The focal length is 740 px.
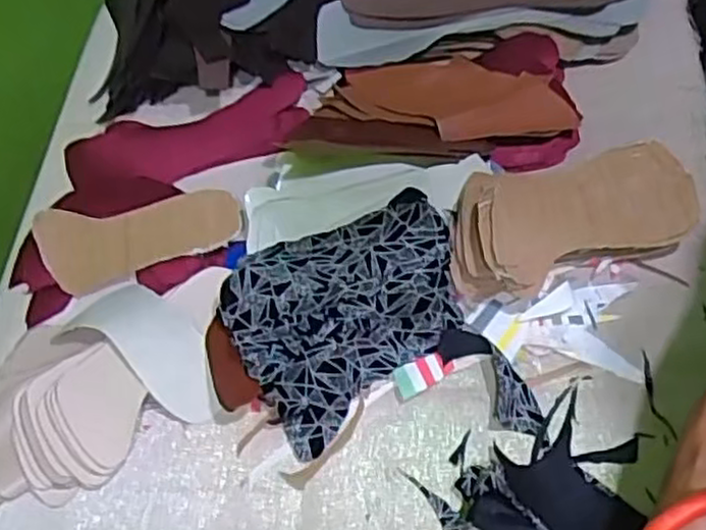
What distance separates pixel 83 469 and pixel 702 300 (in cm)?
46.8

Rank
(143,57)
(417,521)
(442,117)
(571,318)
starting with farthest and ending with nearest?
(143,57) > (442,117) > (571,318) > (417,521)

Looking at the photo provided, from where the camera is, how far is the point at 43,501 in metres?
0.530

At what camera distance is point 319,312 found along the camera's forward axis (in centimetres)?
53.4

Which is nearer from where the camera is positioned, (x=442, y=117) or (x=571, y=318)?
(x=571, y=318)

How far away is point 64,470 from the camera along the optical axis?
535 millimetres

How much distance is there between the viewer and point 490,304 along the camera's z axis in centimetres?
56.4

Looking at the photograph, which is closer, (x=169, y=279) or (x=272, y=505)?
(x=272, y=505)

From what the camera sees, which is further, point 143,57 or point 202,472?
point 143,57

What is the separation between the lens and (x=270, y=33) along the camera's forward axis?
2.215 feet

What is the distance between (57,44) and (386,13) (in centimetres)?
56.6

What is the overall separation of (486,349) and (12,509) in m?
0.352

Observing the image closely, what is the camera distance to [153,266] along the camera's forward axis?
60.9 centimetres

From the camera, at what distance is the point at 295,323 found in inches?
21.01

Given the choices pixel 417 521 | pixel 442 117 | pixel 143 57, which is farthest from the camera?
pixel 143 57

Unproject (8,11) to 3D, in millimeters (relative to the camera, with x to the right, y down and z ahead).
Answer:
(-438, -323, 972)

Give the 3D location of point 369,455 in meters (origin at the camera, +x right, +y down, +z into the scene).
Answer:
(0.012, 0.135, 0.525)

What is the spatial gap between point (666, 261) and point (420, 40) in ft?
0.987

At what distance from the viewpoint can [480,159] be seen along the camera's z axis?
58.7cm

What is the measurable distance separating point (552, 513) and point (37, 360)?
1.311 feet

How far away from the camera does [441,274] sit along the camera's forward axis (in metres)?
0.536

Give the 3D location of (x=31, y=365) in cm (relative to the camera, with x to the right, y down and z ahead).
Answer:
(-24.6, 7.7, 58.4)

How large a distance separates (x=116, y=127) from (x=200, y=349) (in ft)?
0.877
